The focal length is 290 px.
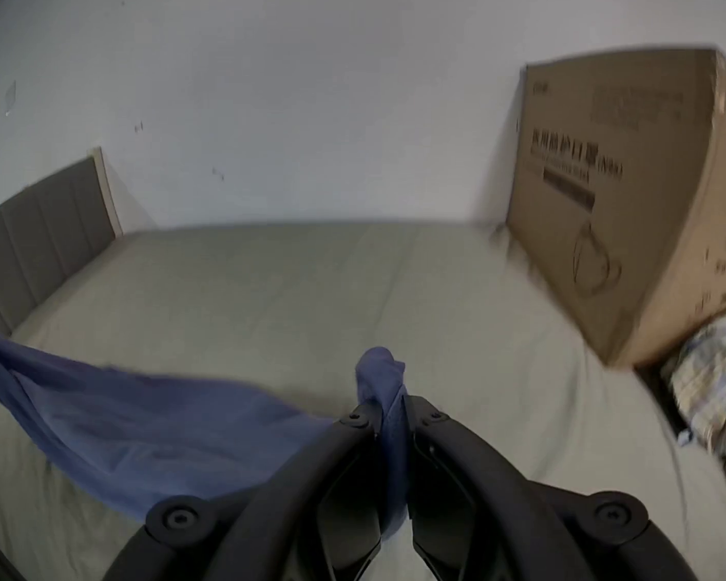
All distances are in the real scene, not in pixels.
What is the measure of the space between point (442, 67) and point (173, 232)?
1.01m

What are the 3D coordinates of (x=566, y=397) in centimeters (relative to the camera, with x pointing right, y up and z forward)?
(27.4, -15.4, 31.8)

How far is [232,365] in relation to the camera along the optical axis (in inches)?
16.21

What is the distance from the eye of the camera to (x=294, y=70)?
25.29 inches

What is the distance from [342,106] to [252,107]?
0.891ft

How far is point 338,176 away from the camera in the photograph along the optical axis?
81.5 cm

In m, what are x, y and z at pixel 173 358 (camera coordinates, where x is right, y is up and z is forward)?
(-0.317, -0.115, 0.419)

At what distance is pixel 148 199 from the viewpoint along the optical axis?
2.981ft

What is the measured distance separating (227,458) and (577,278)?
613mm

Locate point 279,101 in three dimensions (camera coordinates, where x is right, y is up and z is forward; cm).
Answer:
(-25.3, 52.6, 69.8)

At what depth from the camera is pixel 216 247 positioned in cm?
76.0

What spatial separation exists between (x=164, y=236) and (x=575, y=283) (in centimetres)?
121.1

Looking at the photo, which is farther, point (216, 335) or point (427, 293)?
point (427, 293)

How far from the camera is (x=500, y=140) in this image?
0.69 meters

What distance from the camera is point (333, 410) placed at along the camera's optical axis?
0.35 metres

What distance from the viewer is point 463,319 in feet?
1.55

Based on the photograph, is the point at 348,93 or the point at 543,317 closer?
the point at 543,317

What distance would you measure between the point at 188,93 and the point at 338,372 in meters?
0.94

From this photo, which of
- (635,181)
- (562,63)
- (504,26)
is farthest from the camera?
(504,26)

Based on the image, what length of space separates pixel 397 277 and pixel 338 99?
52.1cm

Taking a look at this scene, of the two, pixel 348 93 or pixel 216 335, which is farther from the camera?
pixel 348 93

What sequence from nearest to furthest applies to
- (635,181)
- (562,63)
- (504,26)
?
(635,181), (562,63), (504,26)

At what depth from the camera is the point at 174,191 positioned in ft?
2.90
